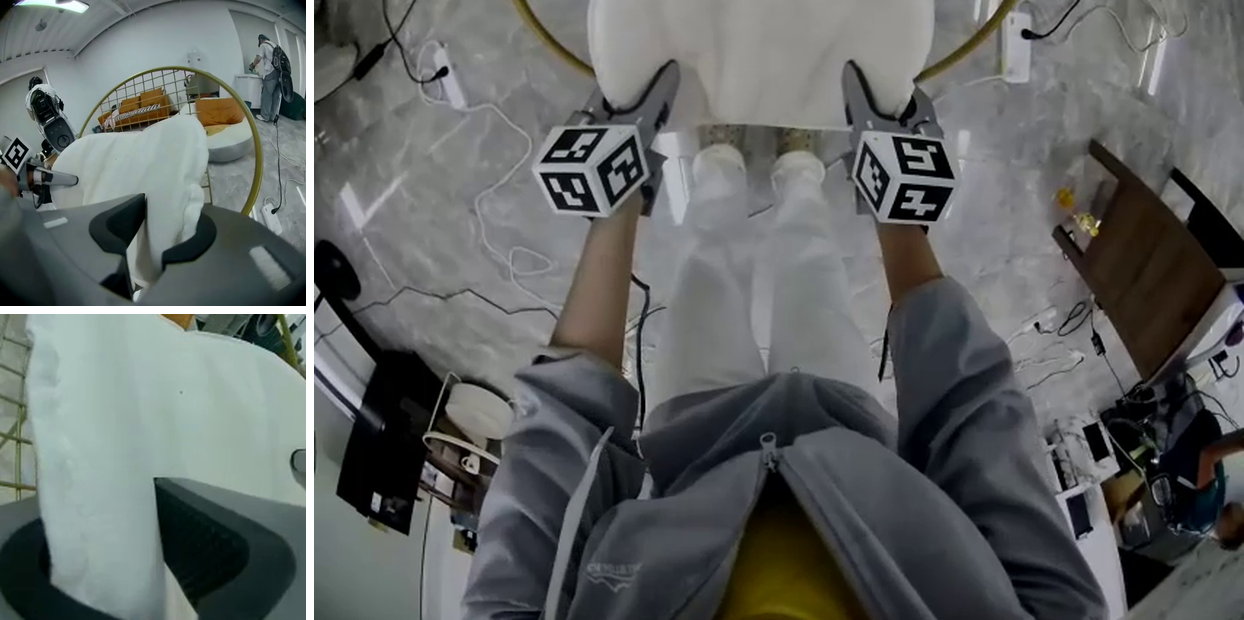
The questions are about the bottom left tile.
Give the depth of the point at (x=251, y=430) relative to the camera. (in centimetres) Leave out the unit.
18.2
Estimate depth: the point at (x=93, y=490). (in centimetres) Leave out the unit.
8.8
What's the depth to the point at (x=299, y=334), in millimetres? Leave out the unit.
3960
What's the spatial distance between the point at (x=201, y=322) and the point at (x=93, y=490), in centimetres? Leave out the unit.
269.2
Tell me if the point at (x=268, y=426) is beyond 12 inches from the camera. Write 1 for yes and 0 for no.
0
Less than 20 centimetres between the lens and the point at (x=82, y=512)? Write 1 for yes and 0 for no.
1
